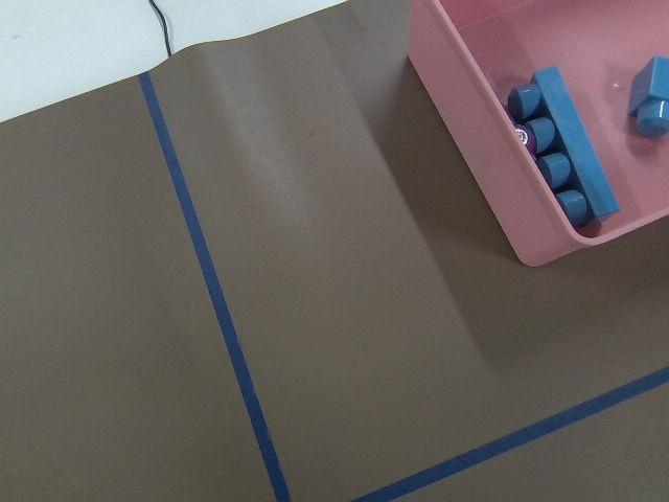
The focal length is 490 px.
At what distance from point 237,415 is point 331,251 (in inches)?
5.67

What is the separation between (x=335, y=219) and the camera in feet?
1.31

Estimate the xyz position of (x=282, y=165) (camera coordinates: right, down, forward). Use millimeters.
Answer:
(-44, -75, 413)

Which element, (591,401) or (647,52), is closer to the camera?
(591,401)

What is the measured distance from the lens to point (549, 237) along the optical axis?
0.32 meters

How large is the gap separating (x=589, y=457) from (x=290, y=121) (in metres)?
0.35

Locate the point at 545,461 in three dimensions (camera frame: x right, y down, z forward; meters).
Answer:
(0.150, 0.149, 0.347)

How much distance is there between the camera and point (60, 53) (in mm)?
573

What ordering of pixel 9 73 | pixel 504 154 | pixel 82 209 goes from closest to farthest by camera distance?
pixel 504 154 → pixel 82 209 → pixel 9 73

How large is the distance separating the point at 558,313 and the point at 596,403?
0.227 feet

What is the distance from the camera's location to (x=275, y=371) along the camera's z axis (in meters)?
0.37

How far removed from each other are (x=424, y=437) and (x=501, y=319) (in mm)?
106

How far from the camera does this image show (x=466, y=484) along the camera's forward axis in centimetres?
34.5

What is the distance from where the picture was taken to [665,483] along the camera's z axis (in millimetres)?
341

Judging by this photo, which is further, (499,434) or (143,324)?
(143,324)

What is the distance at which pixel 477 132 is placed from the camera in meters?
0.36

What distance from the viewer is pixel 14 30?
1.915 feet

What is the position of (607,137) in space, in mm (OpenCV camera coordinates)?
(231, -98, 410)

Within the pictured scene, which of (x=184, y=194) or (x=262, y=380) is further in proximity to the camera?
(x=184, y=194)

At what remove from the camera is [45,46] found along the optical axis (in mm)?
576

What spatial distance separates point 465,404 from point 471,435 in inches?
0.87

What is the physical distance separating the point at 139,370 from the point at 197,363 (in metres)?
0.04

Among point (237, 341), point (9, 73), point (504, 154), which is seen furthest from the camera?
point (9, 73)
